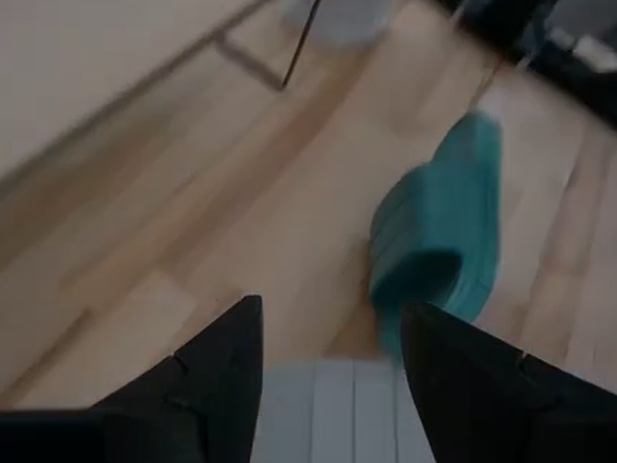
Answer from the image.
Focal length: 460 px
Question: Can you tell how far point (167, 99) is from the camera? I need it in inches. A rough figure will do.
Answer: ~16 inches

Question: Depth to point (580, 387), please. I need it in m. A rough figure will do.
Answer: ~0.06 meters

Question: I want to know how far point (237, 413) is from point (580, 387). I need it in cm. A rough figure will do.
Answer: ~5 centimeters

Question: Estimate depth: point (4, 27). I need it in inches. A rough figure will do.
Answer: ~8 inches

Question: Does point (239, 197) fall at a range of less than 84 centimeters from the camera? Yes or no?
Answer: yes

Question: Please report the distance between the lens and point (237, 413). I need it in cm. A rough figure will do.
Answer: ~8 centimeters

